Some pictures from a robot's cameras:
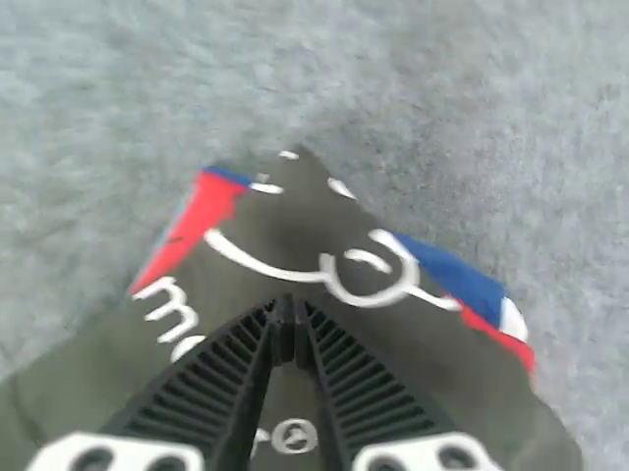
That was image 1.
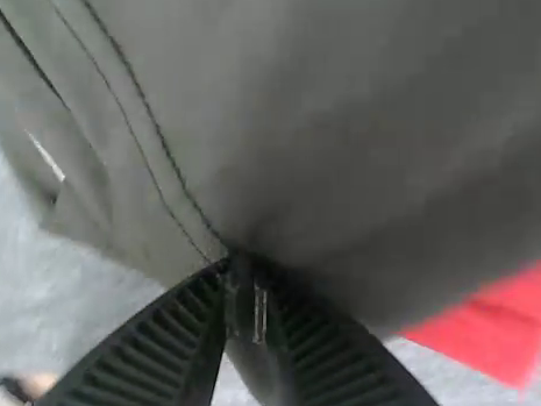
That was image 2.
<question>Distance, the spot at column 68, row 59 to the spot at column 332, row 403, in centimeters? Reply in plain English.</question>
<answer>A string stretched from the spot at column 68, row 59 to the spot at column 332, row 403 would measure 14.5 centimetres.</answer>
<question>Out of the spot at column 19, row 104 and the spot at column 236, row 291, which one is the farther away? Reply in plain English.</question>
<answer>For the spot at column 19, row 104 versus the spot at column 236, row 291, the deeper object is the spot at column 19, row 104.</answer>
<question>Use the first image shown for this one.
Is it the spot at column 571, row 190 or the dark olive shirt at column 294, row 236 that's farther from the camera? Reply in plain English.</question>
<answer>Between the spot at column 571, row 190 and the dark olive shirt at column 294, row 236, the greater distance from the camera belongs to the spot at column 571, row 190.</answer>
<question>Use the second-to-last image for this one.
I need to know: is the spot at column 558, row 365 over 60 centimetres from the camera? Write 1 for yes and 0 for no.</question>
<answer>0</answer>
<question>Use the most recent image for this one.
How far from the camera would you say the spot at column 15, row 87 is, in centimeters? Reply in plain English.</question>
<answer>The distance from the camera to the spot at column 15, row 87 comes out to 18.6 centimetres.</answer>
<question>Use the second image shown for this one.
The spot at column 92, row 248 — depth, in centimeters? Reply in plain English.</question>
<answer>The spot at column 92, row 248 appears at a camera distance of 22.0 centimetres.</answer>
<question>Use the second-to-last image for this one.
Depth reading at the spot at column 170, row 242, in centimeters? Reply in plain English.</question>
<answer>Along the camera's viewing axis, the spot at column 170, row 242 is 16.2 centimetres out.</answer>
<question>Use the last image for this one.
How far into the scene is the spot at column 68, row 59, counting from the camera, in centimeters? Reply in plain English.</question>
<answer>The range from the camera to the spot at column 68, row 59 is 17.8 centimetres.</answer>
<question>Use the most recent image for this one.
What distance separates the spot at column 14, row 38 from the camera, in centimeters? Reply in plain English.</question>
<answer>The spot at column 14, row 38 sits 17.9 centimetres from the camera.</answer>
